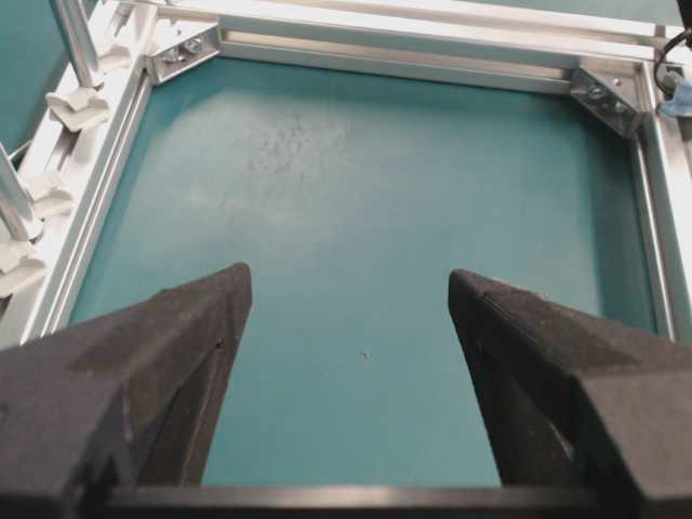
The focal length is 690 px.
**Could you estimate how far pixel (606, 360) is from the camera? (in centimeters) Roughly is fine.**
10 cm

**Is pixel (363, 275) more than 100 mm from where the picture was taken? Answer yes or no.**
yes

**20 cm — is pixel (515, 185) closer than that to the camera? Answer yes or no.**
no

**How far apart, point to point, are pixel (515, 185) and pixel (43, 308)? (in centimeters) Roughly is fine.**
21 cm

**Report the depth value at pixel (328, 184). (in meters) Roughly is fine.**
0.32 m

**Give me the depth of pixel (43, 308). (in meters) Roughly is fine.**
0.25 m

